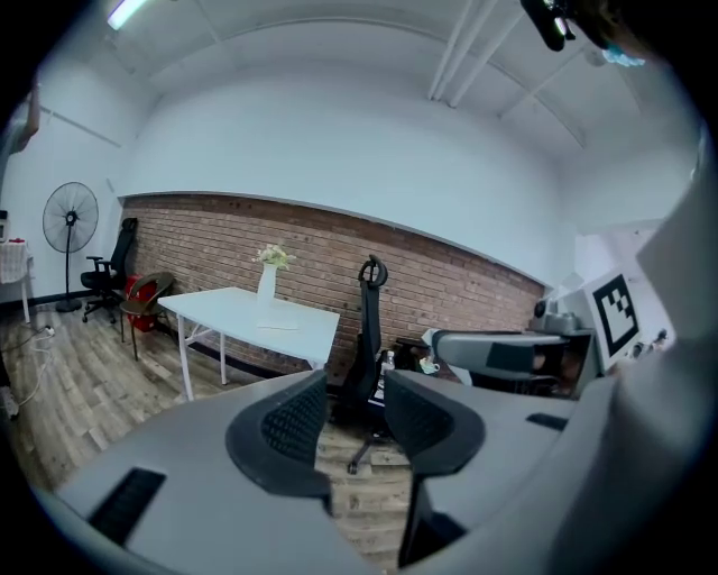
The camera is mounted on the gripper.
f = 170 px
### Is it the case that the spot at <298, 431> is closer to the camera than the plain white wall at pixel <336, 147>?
yes

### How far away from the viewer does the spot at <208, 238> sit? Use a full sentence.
Looking through the camera, the spot at <208, 238> is about 1150 mm away.

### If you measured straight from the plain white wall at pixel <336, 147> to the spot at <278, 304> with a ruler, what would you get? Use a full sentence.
Going straight from the plain white wall at pixel <336, 147> to the spot at <278, 304> covers 1155 mm.

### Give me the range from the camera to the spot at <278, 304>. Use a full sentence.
Along the camera's viewing axis, the spot at <278, 304> is 967 mm out.

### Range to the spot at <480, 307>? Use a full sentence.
The distance between the lens and the spot at <480, 307> is 1309 mm.

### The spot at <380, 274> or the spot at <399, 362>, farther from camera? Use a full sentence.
Measured from the camera, the farther of the spot at <380, 274> and the spot at <399, 362> is the spot at <399, 362>.

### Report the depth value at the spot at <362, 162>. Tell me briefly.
The camera depth at the spot at <362, 162> is 1033 mm.

